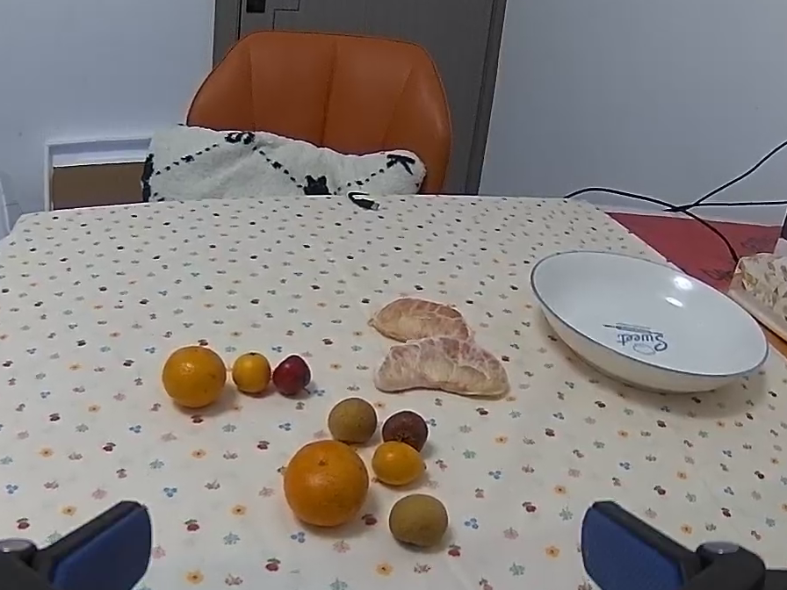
Query: The small orange at (325, 477) doesn't move. Which direction in the frame, up or down, does the white bowl at (642, 322) have to travel to reach it?
Result: down
Query: To head to the red fruit at (291, 373), should the small orange at (325, 477) move down or up in the image?
Result: up
Query: Is the red fruit at (291, 373) on the right-hand or left-hand side of the white bowl at (642, 322) in this picture?
Result: left
